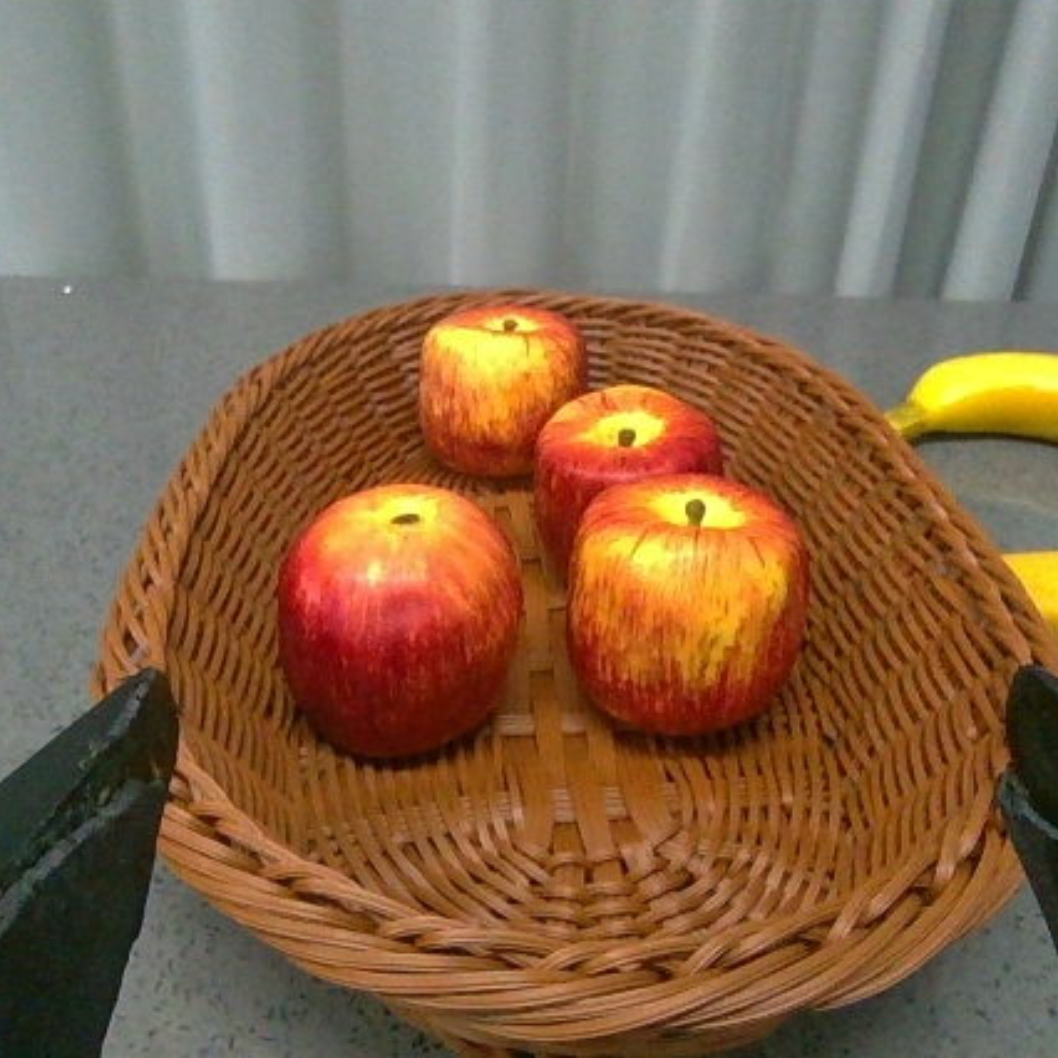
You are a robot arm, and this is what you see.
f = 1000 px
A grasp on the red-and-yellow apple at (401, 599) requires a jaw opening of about 6 centimetres.
